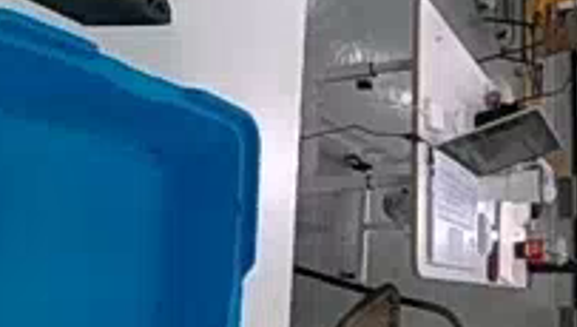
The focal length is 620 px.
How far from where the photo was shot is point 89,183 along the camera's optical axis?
0.452 metres

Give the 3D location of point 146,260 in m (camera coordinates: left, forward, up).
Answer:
(0.105, 0.491, -0.074)

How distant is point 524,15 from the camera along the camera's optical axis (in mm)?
5812

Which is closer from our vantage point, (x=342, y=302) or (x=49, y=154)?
(x=49, y=154)

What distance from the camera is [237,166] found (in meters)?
0.487

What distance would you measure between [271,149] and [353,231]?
6.430 feet

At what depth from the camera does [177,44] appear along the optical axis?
21.41 inches

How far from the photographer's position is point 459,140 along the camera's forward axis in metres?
1.255

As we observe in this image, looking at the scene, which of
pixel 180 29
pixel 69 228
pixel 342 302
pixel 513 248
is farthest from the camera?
pixel 342 302

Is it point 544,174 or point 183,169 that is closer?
point 183,169

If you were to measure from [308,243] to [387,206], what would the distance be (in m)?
0.598

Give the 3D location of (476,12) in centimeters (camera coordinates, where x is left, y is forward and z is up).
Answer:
(-137.0, 437.6, 110.3)

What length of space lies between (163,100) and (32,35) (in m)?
0.099

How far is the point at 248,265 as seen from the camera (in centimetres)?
48.3

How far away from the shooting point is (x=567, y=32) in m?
4.320

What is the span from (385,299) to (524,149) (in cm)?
58.1

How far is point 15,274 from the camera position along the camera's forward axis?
1.320 ft

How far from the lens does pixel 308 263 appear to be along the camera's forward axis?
2244 millimetres

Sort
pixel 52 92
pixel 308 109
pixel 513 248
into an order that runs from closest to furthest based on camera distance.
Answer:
pixel 52 92 < pixel 308 109 < pixel 513 248

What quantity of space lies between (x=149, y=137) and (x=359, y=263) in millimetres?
2091

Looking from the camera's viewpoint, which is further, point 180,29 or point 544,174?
point 544,174

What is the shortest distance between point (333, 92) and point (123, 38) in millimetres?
2045

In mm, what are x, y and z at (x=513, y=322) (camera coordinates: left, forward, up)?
(-2125, 5556, -1514)
